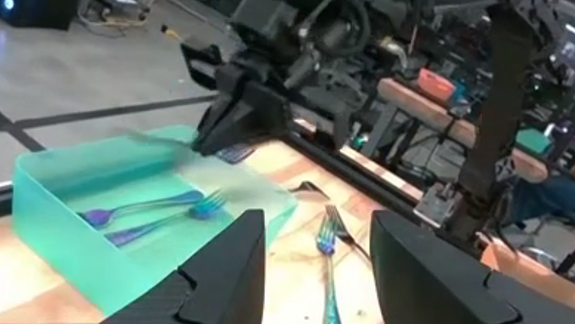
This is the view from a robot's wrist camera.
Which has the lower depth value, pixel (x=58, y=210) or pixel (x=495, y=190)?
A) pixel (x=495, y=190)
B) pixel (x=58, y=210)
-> B
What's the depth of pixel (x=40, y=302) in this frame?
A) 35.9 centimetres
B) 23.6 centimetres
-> A
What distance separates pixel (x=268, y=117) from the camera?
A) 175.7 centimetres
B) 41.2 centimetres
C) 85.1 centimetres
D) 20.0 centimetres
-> B
